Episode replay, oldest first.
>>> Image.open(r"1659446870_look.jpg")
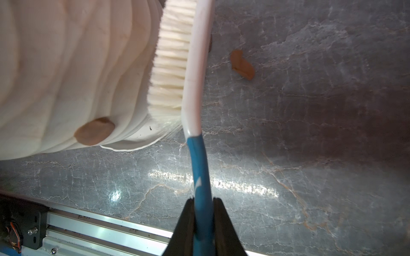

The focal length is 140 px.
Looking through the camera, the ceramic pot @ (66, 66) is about eight centimetres away.
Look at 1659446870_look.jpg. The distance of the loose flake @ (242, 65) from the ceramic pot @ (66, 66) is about eighteen centimetres.
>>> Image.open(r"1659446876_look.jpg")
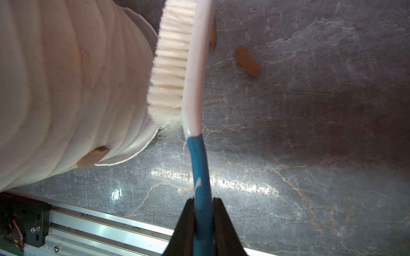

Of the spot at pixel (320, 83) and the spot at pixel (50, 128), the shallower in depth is the spot at pixel (50, 128).
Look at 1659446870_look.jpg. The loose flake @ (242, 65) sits nineteen centimetres from the camera.
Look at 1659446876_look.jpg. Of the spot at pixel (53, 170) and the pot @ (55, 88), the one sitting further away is the spot at pixel (53, 170).
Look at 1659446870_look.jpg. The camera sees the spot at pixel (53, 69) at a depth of seven centimetres.
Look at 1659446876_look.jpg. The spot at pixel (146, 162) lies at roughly twenty-two centimetres from the camera.
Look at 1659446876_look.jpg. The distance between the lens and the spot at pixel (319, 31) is seventeen centimetres.
